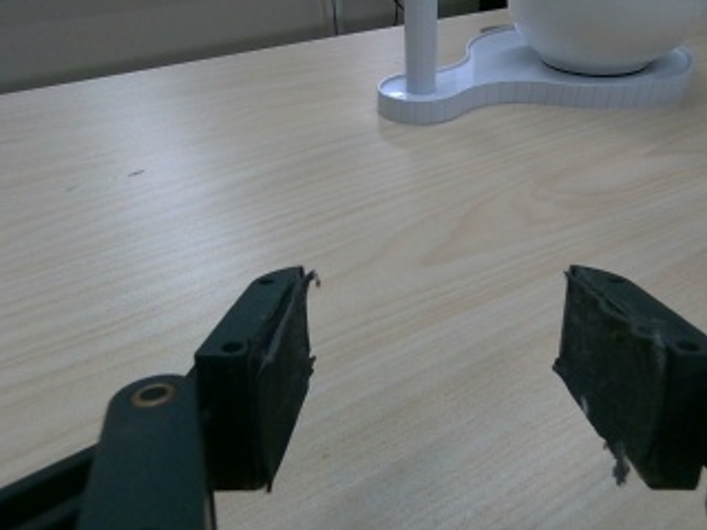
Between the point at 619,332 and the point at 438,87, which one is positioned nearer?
the point at 619,332

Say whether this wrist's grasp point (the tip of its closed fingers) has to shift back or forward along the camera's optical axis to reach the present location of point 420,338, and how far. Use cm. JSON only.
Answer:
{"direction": "forward", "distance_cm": 5.3}

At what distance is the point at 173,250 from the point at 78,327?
0.162 feet

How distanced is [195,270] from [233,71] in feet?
0.852

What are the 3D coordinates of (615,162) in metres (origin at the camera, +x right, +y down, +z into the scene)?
(0.144, -0.057, 0.251)

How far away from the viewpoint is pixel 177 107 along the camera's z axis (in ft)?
1.149

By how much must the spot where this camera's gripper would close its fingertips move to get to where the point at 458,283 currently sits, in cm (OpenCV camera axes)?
(2.1, 0.0, 7.4)

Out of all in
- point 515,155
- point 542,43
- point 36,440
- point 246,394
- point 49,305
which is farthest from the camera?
point 542,43

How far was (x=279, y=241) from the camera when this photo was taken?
217mm

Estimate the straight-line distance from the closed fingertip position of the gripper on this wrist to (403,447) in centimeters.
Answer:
4.9

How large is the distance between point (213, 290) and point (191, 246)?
0.113 feet

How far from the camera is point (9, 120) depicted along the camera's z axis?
34.9cm

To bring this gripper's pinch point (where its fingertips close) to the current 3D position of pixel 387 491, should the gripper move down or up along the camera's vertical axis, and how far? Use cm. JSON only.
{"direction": "down", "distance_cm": 5.2}

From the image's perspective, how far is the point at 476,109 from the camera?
1.038ft

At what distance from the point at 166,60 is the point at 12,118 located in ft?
3.563

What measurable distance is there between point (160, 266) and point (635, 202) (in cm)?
22.0

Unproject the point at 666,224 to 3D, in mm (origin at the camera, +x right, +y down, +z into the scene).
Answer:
(142, -19, 205)

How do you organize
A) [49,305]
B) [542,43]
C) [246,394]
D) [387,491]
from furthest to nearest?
[542,43] → [49,305] → [387,491] → [246,394]

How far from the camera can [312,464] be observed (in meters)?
0.133

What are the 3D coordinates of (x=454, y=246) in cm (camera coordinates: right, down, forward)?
(4.4, -0.8, 20.5)

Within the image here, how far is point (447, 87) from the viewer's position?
31.1 cm

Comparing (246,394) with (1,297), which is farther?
(1,297)

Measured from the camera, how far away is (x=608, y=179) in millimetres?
239

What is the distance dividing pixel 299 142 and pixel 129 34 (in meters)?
1.195

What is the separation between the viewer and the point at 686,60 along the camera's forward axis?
329 millimetres

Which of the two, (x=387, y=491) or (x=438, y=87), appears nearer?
(x=387, y=491)

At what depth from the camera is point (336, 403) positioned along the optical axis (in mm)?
148
